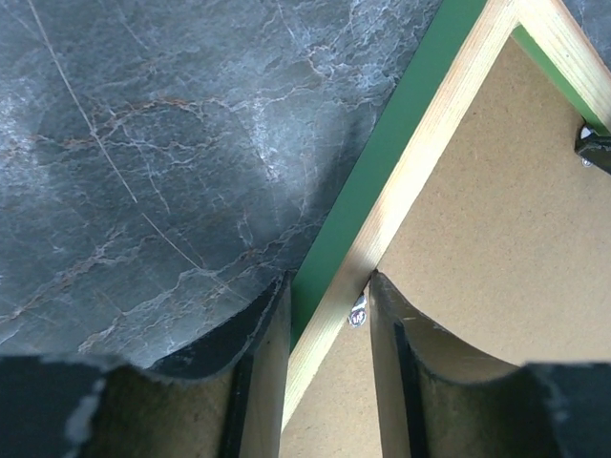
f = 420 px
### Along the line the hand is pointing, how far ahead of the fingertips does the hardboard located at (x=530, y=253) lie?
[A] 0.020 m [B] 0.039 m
[B] 0.039 m

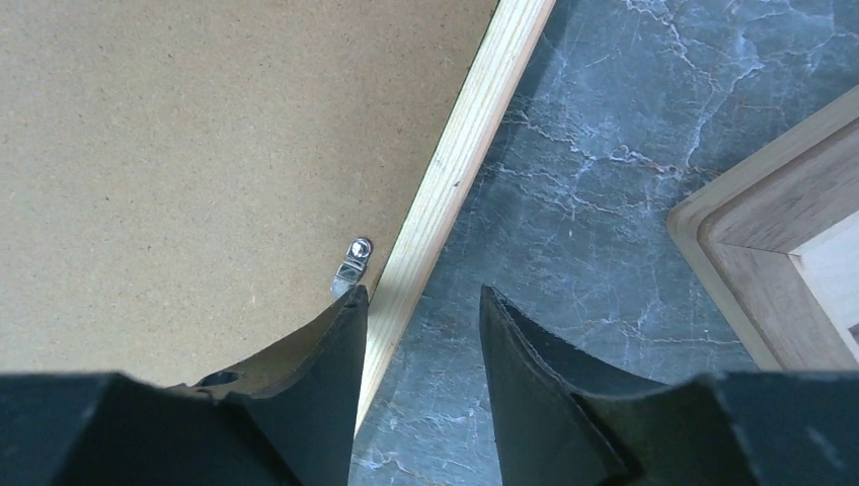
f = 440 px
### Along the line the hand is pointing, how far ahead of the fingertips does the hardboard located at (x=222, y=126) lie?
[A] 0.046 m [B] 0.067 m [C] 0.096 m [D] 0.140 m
[A] 0.046 m

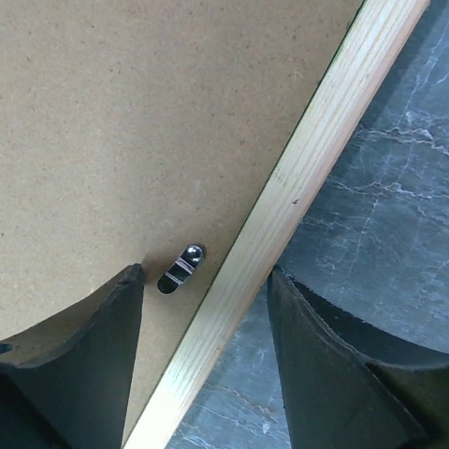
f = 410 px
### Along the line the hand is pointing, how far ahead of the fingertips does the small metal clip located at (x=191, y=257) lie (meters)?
0.006 m

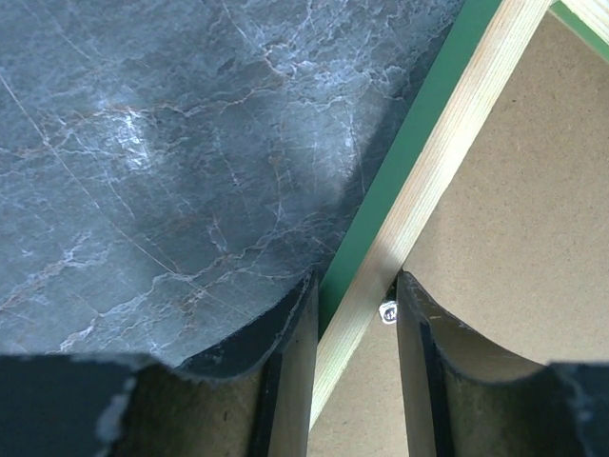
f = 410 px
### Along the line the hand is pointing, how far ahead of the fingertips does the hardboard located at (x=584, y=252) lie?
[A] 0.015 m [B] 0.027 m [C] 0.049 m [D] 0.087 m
[B] 0.027 m

